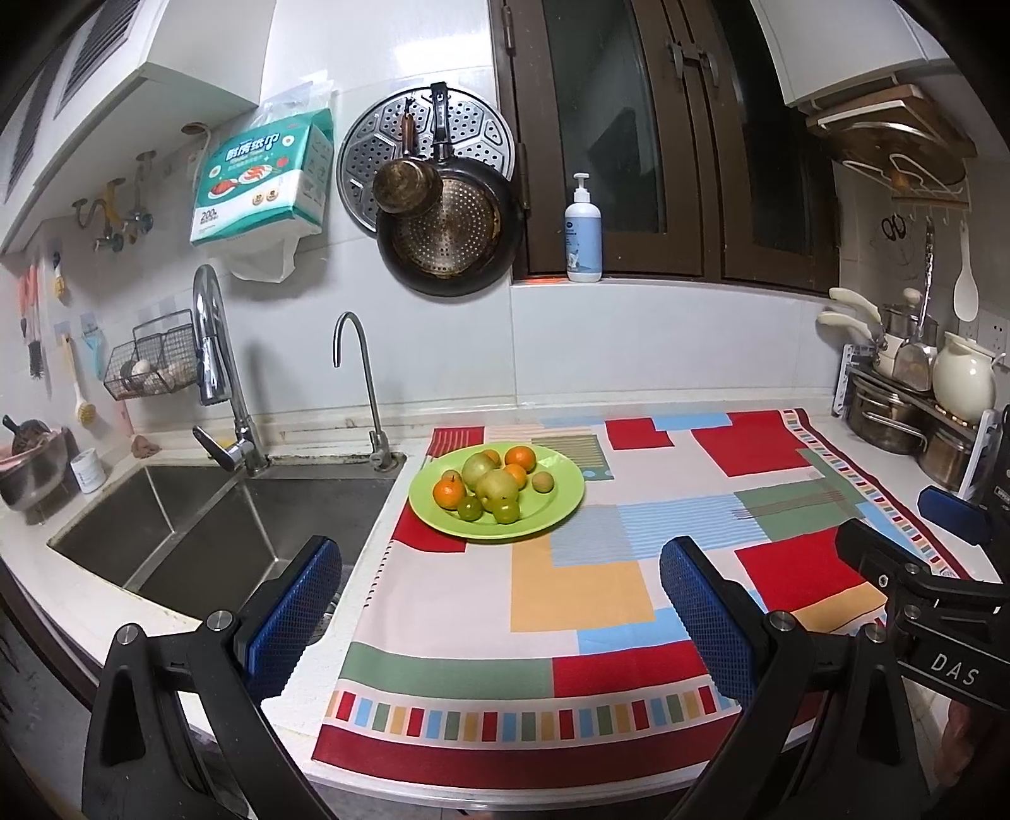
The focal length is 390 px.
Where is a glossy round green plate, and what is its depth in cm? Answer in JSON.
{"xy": [541, 511], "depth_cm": 44.1}
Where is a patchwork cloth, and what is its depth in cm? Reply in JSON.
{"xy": [541, 661], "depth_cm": 26.9}
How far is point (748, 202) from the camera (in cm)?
56.2
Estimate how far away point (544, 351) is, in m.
0.64
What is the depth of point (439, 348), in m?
0.65
